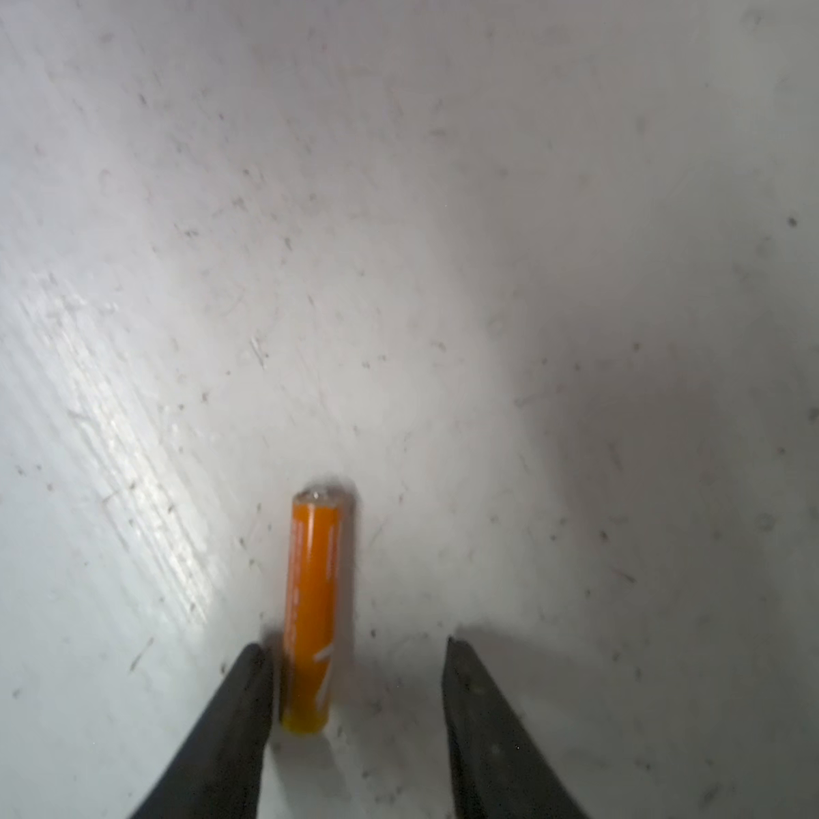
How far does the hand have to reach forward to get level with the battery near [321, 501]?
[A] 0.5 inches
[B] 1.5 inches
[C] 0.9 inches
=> [A] 0.5 inches
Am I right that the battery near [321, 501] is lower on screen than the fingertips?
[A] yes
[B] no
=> [B] no
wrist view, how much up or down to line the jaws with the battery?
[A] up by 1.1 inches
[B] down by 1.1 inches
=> [A] up by 1.1 inches
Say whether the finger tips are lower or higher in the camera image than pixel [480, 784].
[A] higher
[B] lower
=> [A] higher
